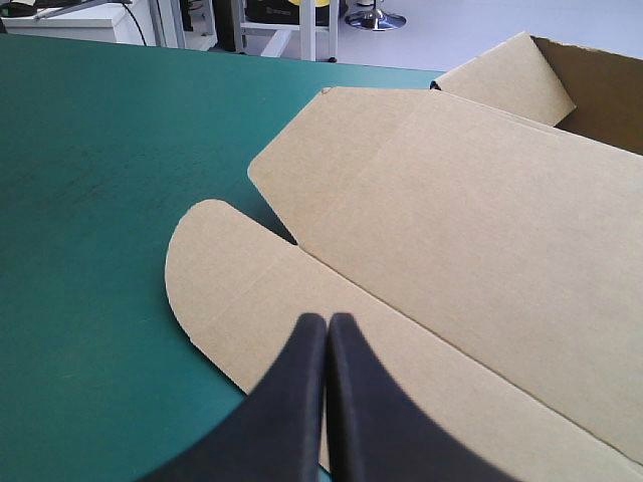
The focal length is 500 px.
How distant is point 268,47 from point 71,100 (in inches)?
69.42

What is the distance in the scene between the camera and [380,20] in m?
2.878

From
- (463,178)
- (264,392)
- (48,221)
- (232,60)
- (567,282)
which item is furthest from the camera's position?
(232,60)

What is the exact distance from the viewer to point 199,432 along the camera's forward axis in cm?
27.9

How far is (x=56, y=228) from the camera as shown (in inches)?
16.40

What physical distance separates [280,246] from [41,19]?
1094 millimetres

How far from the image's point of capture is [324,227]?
0.366 meters

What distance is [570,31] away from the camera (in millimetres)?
2724

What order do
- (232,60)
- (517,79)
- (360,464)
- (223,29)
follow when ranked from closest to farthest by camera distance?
(360,464), (517,79), (232,60), (223,29)

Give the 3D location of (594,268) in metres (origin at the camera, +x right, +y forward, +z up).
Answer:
(0.165, 0.301, -0.031)

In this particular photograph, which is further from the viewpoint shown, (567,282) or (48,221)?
(48,221)

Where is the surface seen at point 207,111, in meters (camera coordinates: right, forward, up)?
(-0.135, 0.595, 0.127)

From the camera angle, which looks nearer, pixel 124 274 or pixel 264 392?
pixel 264 392

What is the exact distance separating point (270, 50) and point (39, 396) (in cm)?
212.9

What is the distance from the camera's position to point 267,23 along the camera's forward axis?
7.965 ft

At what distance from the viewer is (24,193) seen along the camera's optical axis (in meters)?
0.456

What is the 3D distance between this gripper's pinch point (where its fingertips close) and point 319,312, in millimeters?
207

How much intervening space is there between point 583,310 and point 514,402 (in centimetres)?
6.8

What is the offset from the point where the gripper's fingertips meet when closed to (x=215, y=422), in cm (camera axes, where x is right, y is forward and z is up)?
(-6.1, 16.2, -8.4)

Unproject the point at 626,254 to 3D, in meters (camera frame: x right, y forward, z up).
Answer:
(0.184, 0.301, -0.022)

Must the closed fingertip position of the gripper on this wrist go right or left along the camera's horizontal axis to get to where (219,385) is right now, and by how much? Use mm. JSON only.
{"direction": "left", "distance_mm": 63}

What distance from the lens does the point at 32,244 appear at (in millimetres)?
400

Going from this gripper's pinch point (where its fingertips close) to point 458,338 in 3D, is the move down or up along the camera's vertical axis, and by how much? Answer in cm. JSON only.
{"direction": "down", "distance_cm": 4.0}

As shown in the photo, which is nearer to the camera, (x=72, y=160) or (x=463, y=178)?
(x=463, y=178)

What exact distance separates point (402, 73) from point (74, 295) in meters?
0.526

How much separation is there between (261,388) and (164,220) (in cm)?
36.7

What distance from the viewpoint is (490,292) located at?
30.9 centimetres
